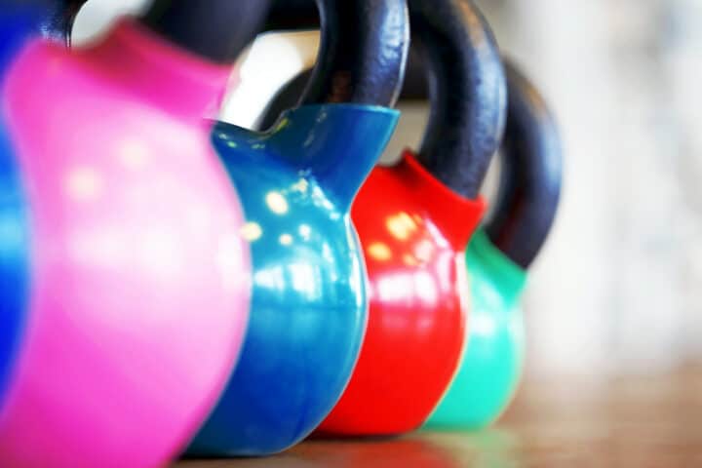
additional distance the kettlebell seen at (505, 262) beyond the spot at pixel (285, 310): 24.4 centimetres
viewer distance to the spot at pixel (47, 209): 60.7 centimetres
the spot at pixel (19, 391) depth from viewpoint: 60.8 centimetres
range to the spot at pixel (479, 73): 88.7 centimetres
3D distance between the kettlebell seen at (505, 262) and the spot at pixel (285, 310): 27.2 centimetres
